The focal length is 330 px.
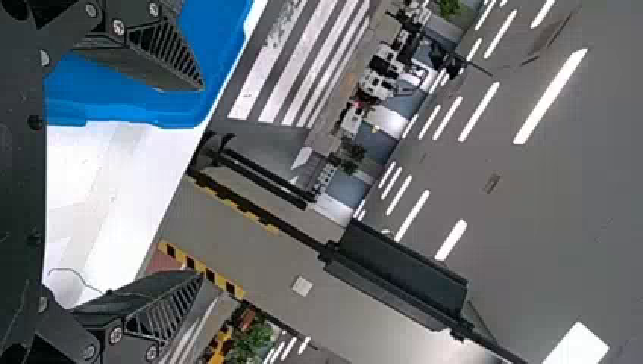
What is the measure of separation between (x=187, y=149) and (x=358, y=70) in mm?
5843

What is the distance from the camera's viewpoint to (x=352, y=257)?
166.8 centimetres

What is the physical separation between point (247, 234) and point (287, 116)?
1.936 metres

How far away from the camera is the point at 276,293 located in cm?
241.0

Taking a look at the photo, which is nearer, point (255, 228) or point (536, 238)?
point (255, 228)

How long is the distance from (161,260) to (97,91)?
2630mm

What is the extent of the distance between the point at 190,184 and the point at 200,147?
32.3 cm

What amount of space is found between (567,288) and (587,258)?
9.47 inches

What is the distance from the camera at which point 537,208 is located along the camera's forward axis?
9.664 feet

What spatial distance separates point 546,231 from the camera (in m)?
2.678

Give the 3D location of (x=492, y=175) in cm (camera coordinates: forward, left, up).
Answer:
(413.2, -214.6, 6.5)

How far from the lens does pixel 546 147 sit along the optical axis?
10.917 feet

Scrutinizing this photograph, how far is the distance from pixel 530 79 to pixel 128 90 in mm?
5450

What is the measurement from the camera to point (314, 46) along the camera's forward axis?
3.459 metres

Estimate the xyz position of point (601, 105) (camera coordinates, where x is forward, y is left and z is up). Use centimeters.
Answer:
(287.2, -246.4, 66.3)

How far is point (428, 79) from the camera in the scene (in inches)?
365.08

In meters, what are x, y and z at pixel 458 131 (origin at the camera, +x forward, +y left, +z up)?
(6.316, -2.631, 0.949)

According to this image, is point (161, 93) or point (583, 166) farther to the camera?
point (583, 166)

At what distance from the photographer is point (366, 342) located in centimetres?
236.4

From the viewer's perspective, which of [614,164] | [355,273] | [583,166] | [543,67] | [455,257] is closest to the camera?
[355,273]

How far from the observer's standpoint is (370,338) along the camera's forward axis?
92.87 inches

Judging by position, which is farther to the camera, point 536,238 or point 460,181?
point 460,181

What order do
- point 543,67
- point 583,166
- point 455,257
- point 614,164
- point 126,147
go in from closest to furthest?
1. point 126,147
2. point 614,164
3. point 583,166
4. point 455,257
5. point 543,67
